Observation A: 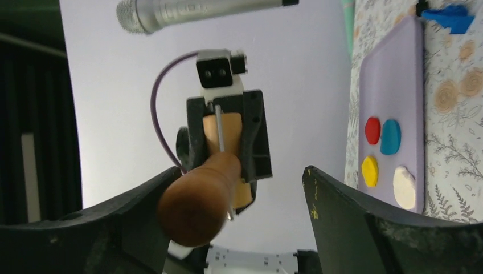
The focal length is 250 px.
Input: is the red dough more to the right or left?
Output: right
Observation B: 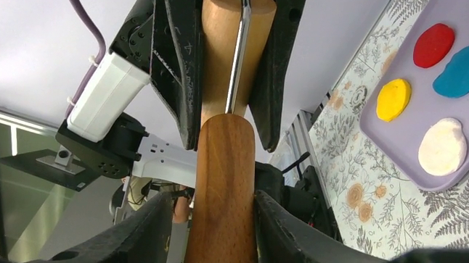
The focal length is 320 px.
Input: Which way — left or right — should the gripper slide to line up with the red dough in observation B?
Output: right
